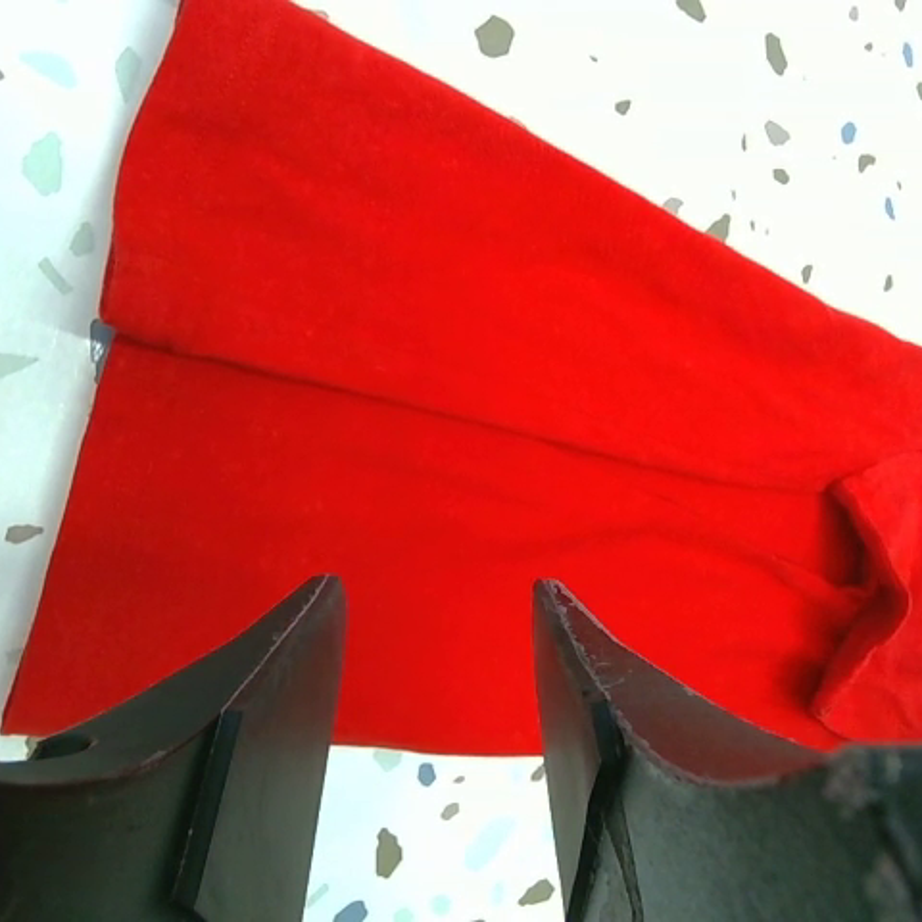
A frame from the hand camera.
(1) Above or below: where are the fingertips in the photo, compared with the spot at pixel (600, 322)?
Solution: below
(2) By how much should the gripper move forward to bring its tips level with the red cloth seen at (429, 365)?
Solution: approx. 4.9in
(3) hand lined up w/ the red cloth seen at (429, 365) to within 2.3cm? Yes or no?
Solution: no
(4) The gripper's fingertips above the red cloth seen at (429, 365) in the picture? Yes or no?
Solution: no
